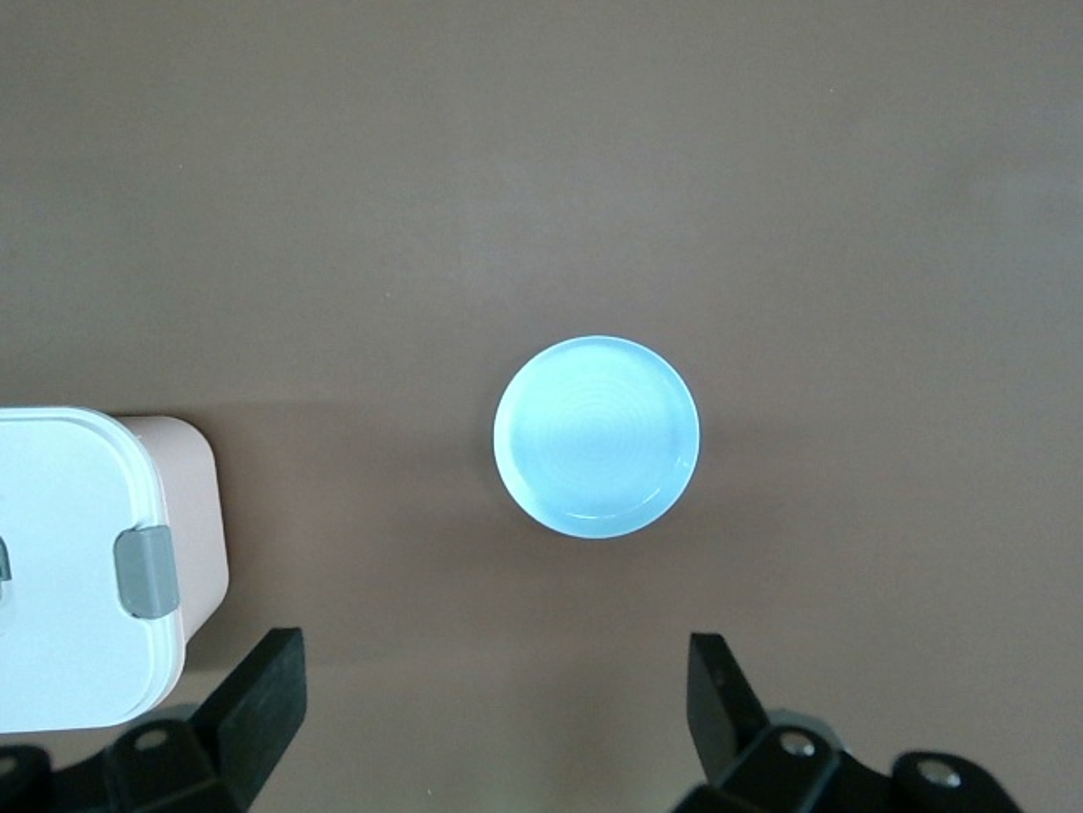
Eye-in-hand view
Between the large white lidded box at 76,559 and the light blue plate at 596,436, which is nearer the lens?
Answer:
Going with the large white lidded box.
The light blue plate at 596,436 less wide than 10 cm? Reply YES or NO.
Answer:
NO
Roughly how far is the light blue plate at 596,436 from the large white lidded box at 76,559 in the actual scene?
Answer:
Around 0.411 m.
